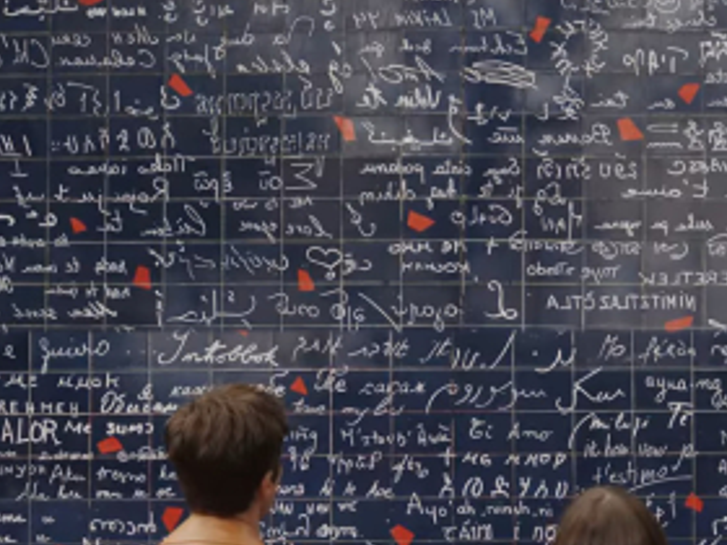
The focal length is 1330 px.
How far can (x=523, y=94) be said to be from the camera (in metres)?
6.86

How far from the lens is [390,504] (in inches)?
265

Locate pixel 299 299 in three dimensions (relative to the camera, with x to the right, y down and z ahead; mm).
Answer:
(-322, 140, 6808)

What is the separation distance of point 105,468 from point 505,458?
6.69 ft

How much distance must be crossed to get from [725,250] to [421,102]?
1.75m

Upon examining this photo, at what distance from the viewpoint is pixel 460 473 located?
22.1 feet

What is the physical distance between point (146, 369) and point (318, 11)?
6.73ft

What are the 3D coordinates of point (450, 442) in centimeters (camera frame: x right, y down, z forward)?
(45, 87, 675)

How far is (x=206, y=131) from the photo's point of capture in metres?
6.90

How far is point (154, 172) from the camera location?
6899 mm

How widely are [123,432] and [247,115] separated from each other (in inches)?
68.7

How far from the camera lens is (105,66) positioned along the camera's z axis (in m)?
6.96

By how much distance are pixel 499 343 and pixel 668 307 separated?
0.89m

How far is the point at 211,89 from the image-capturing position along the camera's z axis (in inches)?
273

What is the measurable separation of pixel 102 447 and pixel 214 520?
13.7 ft

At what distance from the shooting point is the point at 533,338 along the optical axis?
6.78 m

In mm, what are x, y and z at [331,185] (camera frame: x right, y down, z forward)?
(-163, -446, 6858)

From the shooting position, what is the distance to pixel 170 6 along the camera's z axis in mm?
6983
